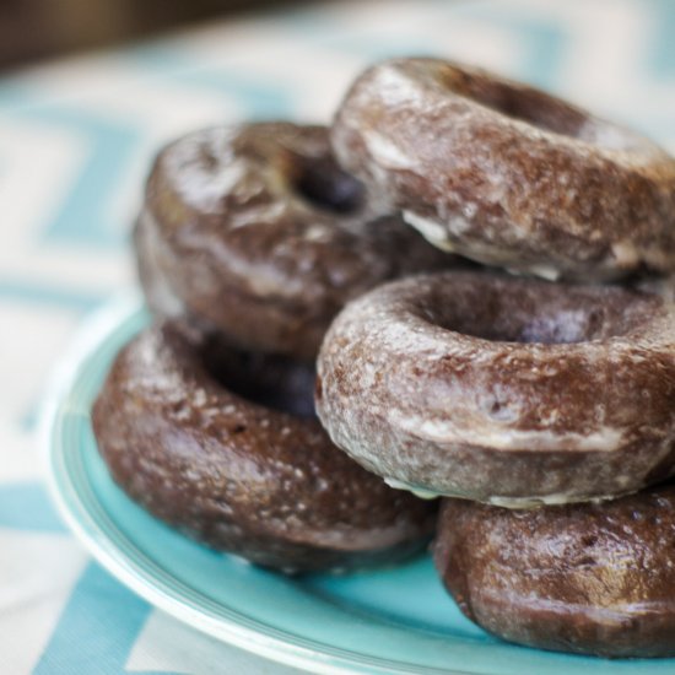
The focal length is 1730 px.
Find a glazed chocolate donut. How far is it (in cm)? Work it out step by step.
Position in the image: (246, 457)
Opposite edges: (108, 376), (408, 555)
Span in pixels = √((408 - 108)² + (555 - 376)²) = 349 px
Physical span ≈ 7.6 cm
Depth = focal length · physical span / span in pixels = 1730 · 7.6 / 349 = 37.7 cm
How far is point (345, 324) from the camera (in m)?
0.36
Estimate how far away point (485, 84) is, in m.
0.40
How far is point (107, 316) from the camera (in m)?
0.47
